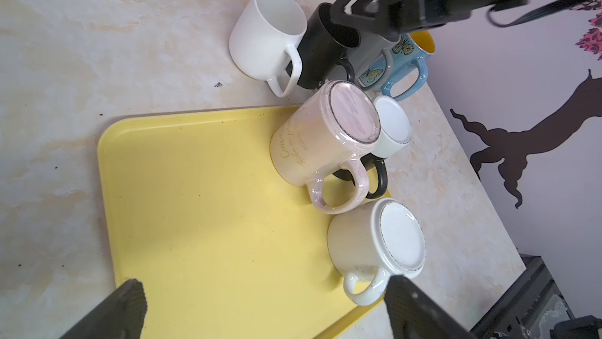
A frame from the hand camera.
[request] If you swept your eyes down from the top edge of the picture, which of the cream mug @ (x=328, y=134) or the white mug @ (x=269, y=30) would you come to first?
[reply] The white mug
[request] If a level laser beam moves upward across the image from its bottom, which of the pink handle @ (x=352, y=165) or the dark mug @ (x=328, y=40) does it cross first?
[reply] The pink handle
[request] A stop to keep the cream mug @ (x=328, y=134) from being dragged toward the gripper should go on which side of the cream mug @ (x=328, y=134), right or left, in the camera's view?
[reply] Left
